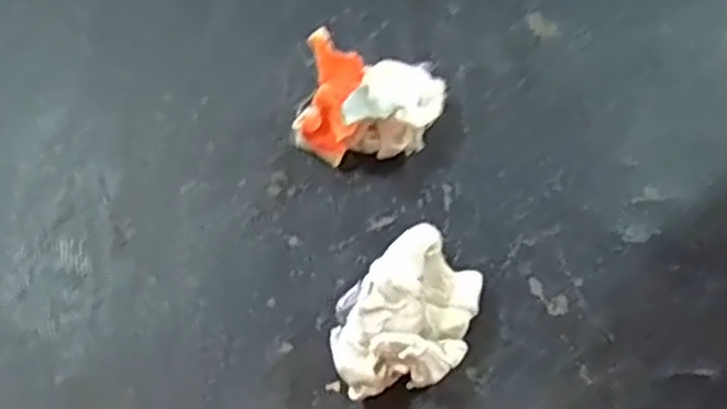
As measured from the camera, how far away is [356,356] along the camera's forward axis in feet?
0.992

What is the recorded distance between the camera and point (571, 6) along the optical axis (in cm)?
37.1

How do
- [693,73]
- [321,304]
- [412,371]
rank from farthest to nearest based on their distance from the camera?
[693,73] → [321,304] → [412,371]

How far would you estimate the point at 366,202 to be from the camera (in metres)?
0.347

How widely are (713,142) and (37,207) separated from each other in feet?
1.019

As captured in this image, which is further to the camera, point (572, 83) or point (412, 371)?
point (572, 83)

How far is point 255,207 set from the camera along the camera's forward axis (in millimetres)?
345

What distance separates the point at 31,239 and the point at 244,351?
10.8 centimetres

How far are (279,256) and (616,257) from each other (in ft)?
0.486

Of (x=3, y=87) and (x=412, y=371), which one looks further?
(x=3, y=87)

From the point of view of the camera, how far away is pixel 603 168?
1.159 ft

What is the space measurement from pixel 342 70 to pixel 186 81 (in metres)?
0.082

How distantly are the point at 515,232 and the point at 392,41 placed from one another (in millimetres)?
107

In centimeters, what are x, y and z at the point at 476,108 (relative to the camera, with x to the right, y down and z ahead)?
(5.2, -4.5, 35.7)

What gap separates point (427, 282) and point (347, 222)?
0.049 meters

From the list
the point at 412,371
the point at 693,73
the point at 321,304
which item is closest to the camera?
the point at 412,371

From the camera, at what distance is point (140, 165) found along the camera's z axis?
1.143 ft

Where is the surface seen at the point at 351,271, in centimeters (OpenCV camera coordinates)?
(-0.5, 2.9, 33.8)

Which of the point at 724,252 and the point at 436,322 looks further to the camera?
the point at 724,252

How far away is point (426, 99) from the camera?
0.337 meters

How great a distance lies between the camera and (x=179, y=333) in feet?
1.078

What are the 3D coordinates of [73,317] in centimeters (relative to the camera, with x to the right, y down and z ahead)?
(-12.4, 4.8, 32.8)

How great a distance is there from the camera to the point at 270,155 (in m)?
0.351
